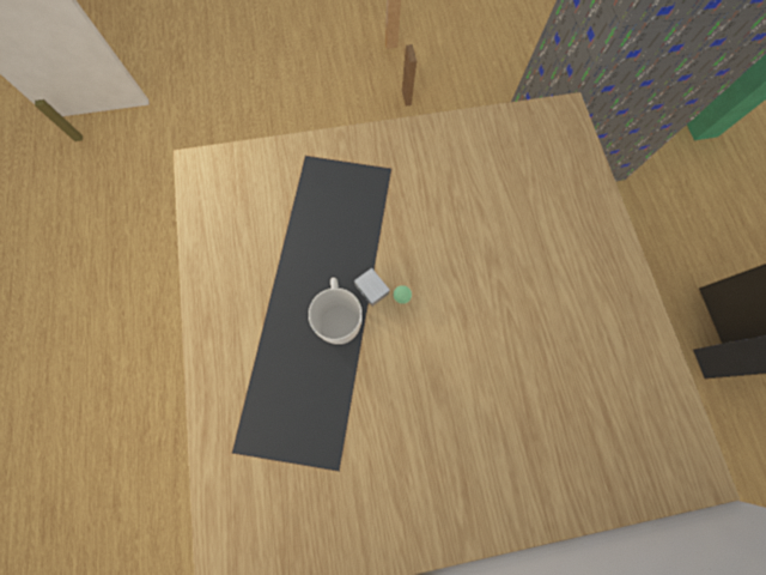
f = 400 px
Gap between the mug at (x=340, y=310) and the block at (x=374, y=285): 35 millimeters
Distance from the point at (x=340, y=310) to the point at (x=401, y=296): 136 millimeters
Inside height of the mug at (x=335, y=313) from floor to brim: 106 millimeters
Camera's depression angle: 73°
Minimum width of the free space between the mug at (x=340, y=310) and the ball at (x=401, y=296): 86 millimeters
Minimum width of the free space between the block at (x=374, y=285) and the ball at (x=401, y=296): 10 millimeters
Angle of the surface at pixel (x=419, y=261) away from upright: 90°
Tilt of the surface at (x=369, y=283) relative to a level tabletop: 0°
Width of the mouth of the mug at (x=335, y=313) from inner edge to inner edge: 96 millimeters
